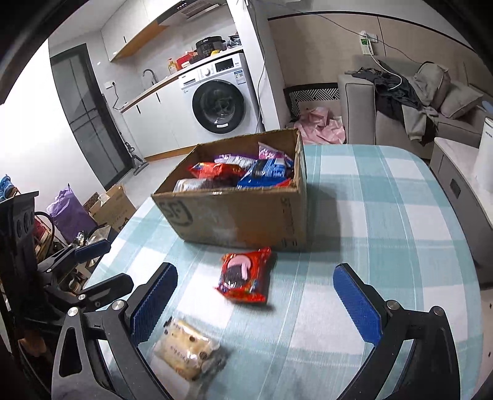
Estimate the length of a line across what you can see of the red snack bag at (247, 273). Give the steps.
True size ≈ 5.4 cm
Edges: (221, 271), (264, 275)
Apparent size = sqrt((264 - 221)^2 + (275 - 271)^2) = 43 px
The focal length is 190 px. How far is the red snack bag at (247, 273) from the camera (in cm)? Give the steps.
Distance from the camera = focal length * true size / apparent size = 190 * 5.4 / 43 = 23.9 cm
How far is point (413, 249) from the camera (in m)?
0.197
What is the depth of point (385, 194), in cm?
28.8
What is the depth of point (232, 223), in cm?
24.3
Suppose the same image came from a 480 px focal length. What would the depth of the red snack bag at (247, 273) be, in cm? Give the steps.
Distance from the camera = focal length * true size / apparent size = 480 * 5.4 / 43 = 60.3 cm
